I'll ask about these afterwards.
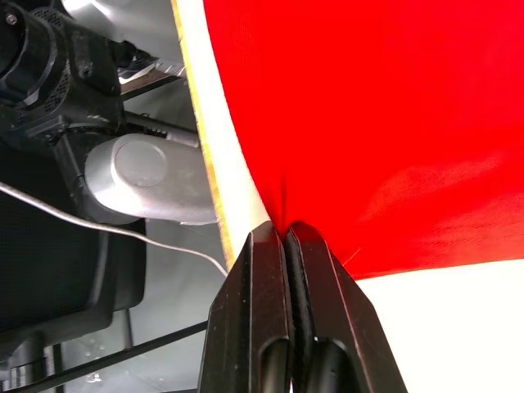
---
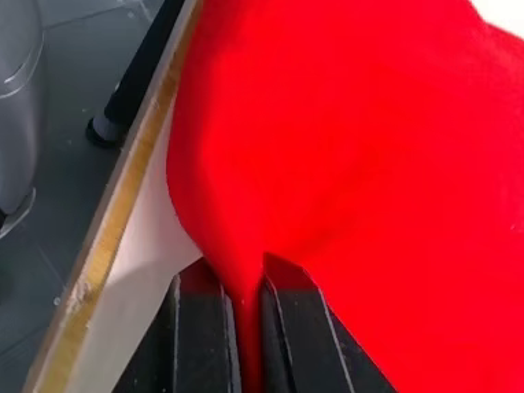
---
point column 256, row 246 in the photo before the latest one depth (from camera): 3 inches
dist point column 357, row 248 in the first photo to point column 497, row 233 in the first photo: 2 inches
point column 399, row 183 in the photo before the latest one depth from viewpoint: 4 inches
